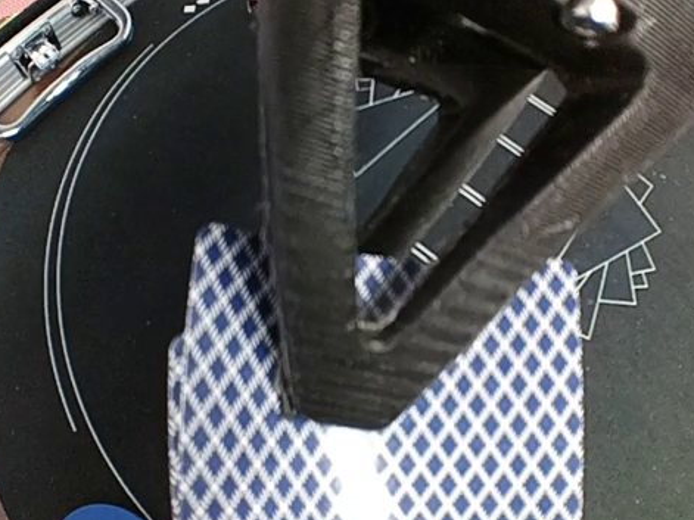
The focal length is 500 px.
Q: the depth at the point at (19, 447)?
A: Roughly 15.4 centimetres from the viewpoint.
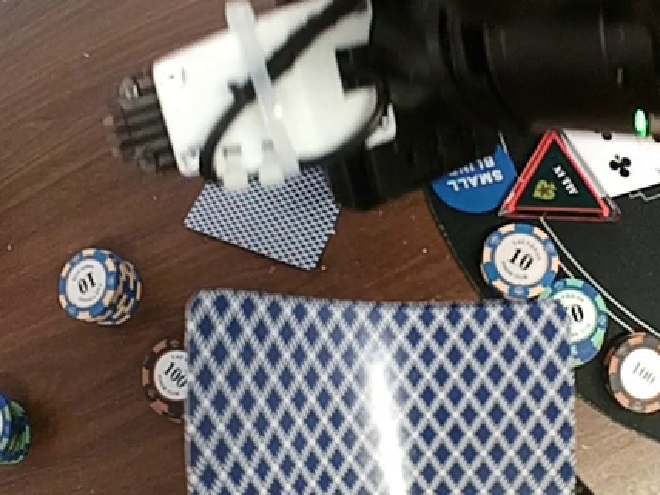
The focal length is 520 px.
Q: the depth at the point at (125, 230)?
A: Roughly 30.9 centimetres from the viewpoint.
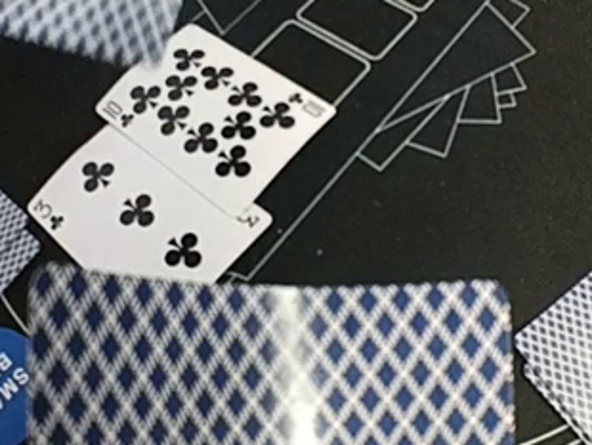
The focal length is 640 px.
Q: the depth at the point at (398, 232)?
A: Roughly 23.2 centimetres from the viewpoint.
